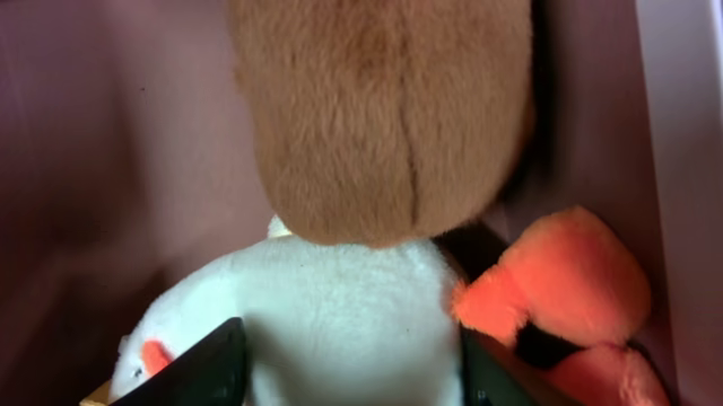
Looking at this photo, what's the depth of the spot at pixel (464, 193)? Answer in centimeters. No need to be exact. Approx. 7 cm
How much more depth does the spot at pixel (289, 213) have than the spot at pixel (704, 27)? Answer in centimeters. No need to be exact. Approx. 3 cm
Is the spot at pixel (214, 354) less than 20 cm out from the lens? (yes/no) Yes
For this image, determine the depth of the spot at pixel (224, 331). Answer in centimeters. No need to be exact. Approx. 8 cm
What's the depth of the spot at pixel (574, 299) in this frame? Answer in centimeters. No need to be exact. Approx. 7 cm
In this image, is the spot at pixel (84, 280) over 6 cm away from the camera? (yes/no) Yes
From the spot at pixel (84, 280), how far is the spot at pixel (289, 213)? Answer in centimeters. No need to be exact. Approx. 13 cm
